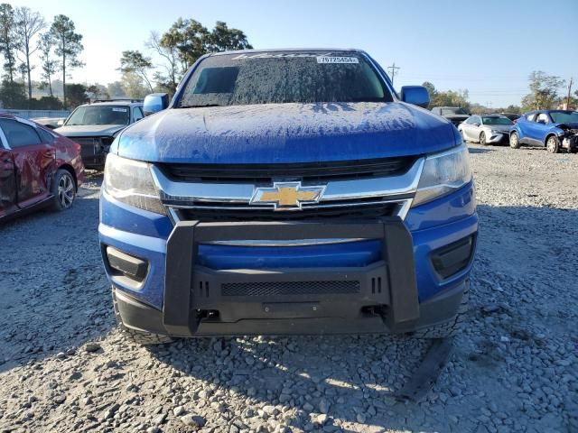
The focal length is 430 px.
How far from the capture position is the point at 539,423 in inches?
79.0

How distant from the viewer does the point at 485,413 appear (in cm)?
208

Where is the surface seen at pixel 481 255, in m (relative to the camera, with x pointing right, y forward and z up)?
(1.87, 4.21, -0.38)

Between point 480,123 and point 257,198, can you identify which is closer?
point 257,198

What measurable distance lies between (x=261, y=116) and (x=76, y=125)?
9612mm

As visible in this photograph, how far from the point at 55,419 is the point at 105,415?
238mm

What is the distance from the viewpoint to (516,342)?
2.69m

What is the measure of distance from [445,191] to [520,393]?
1.12 metres

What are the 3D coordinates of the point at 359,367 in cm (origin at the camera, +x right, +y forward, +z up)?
(41, 248, -87)

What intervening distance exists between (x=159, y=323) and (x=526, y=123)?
1883 cm

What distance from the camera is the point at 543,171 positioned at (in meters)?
10.6

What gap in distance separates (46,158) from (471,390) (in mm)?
6222

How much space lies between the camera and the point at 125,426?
2.06 meters

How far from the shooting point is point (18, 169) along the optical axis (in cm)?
560

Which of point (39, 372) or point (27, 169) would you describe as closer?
point (39, 372)

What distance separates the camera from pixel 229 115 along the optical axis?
2.46 meters

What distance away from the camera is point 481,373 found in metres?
2.39

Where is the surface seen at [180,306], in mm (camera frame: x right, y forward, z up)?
(-486, 1934, -401)

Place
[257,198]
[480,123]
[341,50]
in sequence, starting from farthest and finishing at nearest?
[480,123]
[341,50]
[257,198]

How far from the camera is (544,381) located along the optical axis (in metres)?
2.31

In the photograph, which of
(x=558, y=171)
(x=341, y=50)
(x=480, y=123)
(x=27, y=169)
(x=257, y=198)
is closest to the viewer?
(x=257, y=198)

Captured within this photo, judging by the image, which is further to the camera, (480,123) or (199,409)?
(480,123)

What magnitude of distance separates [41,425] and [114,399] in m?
0.33
